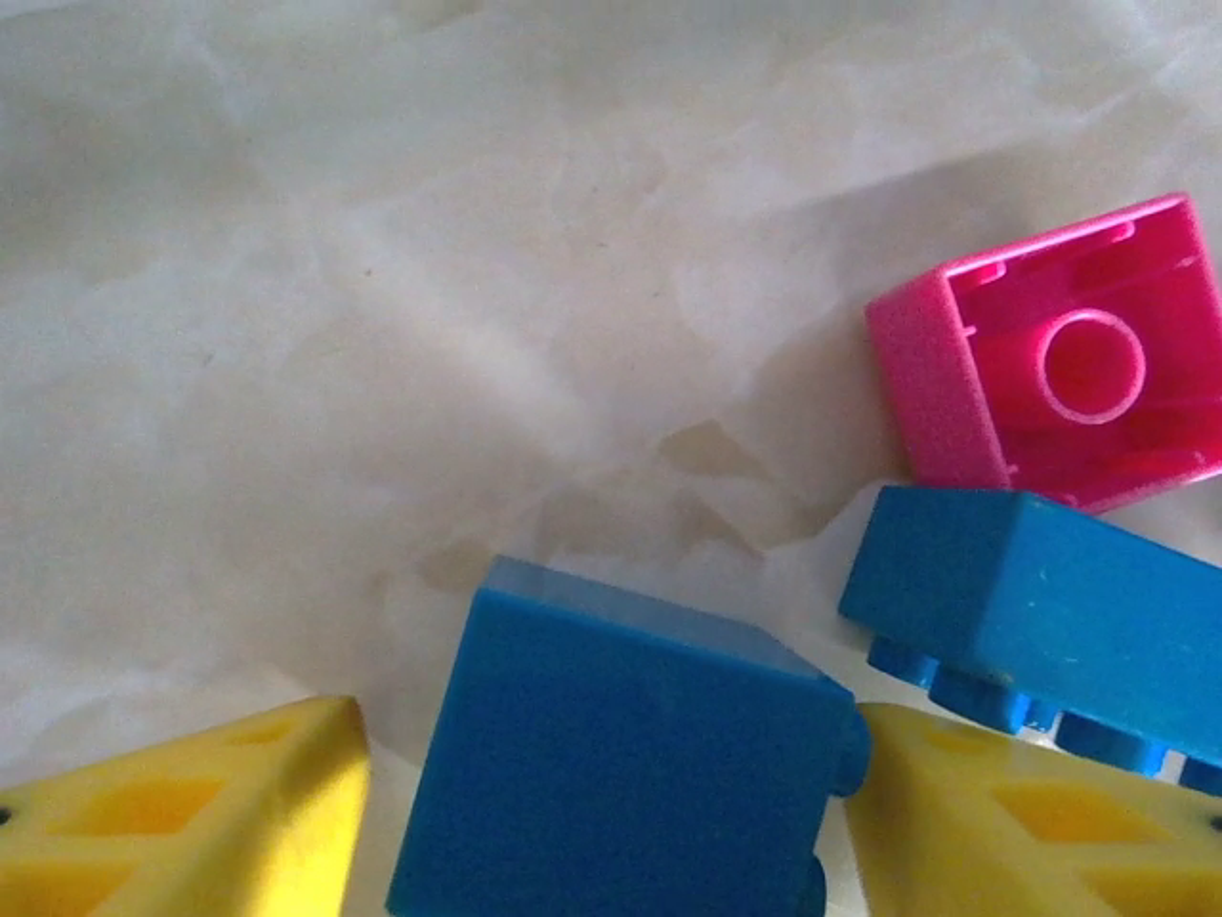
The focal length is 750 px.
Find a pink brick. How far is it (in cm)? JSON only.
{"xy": [1060, 365], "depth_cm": 8.7}
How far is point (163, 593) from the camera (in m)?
0.098
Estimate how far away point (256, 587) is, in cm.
9.9
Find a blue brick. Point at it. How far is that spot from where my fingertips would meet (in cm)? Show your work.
Where the fingertips would meet: pixel (604, 739), depth ≈ 9.4 cm
Blue brick: pixel (631, 765), depth ≈ 7.0 cm
Forward = object depth - fingertip depth = 7.0 - 9.4 = -2.4 cm
Right of the fingertips ≈ 0.2 cm
Down from the fingertips ≈ -0.6 cm
Total distance = √(forward² + right² + down²) = √((-2.4)² + 0.2² + (-0.6)²) = 2.5 cm
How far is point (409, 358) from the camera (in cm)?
10.1
